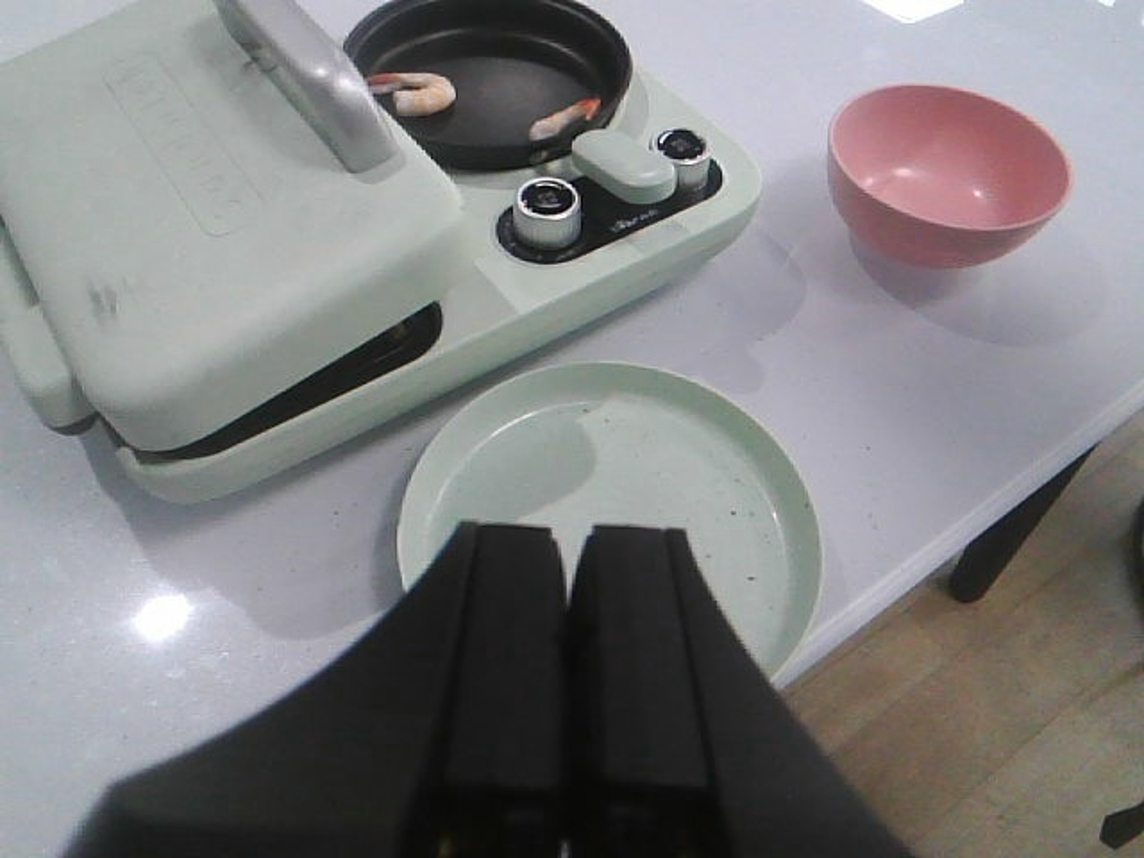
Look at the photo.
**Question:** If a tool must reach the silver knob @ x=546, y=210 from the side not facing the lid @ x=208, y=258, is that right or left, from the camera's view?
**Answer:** Right.

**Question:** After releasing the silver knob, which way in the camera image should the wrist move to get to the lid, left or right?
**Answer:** Left.

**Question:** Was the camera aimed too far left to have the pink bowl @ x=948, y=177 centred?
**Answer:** Yes.

